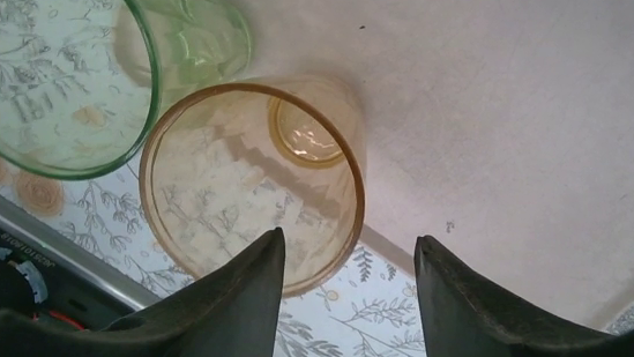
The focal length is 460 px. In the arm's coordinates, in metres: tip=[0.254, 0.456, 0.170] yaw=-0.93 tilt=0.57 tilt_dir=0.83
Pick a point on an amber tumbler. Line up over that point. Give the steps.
Amber tumbler: pixel (289, 125)
Going straight down, the gripper lands at: (354, 224)
Gap right in the picture ~ -0.059 m
Gap up in the picture ~ 0.010 m
Picture right, in the arm's axes = (cos(yaw), sin(yaw)) = (cos(-0.93), sin(-0.93)) = (0.598, -0.802)
Picture up, in the arm's axes = (-sin(yaw), cos(yaw)) = (0.802, 0.598)
Move = gap right * picture right + gap up * picture up = -0.059 * (0.598, -0.802) + 0.010 * (0.802, 0.598) = (-0.027, 0.053) m
New position = tip + move = (0.254, 0.456) + (-0.027, 0.053) = (0.227, 0.509) m
Length of the move = sqrt((-0.027)**2 + 0.053**2) = 0.059 m
Lined up already (within 0.02 m)? 0.059 >= 0.02, so no
